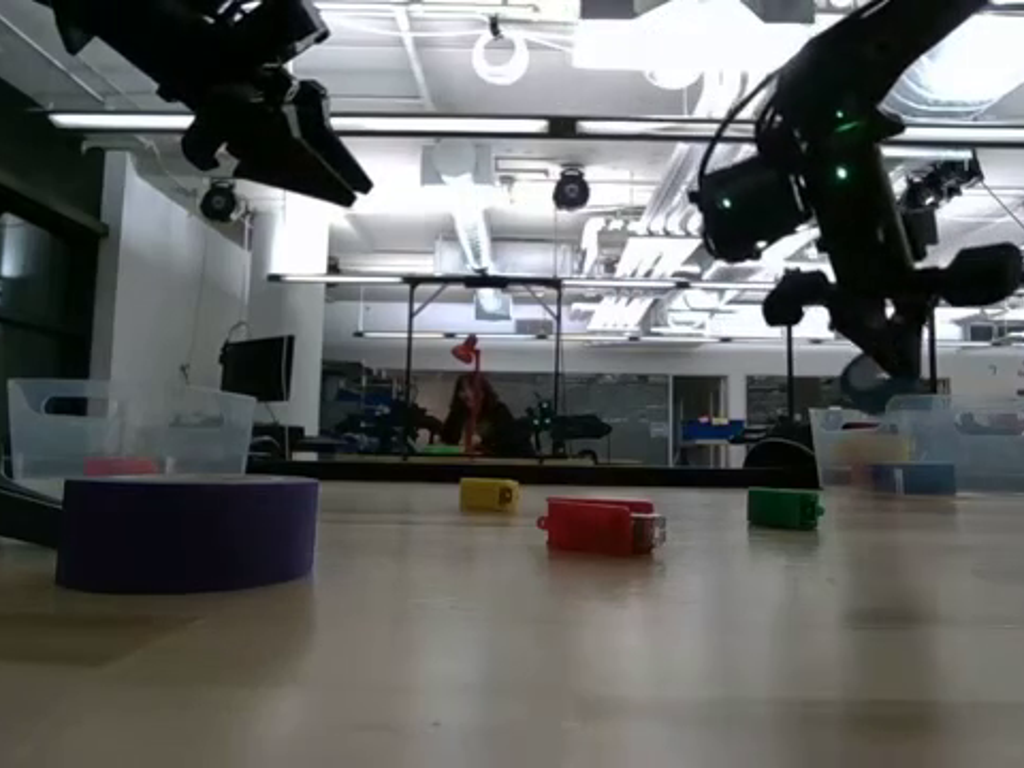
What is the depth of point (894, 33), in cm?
49.9
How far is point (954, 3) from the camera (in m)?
0.485
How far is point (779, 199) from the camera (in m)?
0.524
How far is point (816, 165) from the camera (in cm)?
51.2
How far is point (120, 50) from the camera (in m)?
0.469
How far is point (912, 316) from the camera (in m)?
0.534
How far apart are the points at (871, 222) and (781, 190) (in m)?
0.069
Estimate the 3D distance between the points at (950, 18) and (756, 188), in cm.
17.4
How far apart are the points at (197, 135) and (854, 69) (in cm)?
44.9
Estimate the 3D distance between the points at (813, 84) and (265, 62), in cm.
39.0
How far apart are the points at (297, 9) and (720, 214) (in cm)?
33.5
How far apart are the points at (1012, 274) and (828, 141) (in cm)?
15.6
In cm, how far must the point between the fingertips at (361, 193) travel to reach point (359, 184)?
2.7
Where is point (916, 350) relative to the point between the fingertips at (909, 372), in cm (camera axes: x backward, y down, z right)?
2.4, -1.7, -0.8
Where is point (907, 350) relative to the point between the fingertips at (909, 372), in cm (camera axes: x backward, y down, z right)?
3.1, -1.7, -1.9
